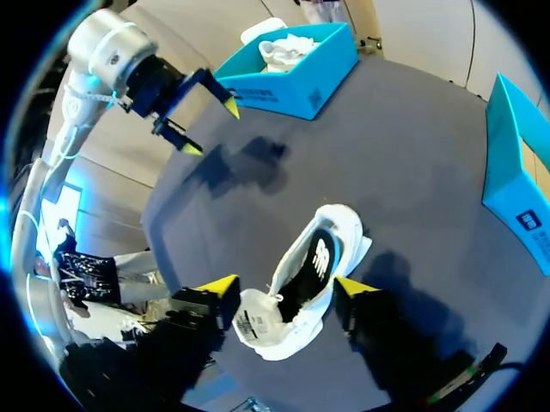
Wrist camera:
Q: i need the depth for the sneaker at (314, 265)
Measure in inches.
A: 9.6 in
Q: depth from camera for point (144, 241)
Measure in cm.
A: 173.9 cm
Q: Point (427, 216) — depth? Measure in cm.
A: 23.4 cm
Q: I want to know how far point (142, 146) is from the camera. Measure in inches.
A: 46.3 in
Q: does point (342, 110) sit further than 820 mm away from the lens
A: No
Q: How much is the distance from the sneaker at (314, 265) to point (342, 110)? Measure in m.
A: 0.339 m
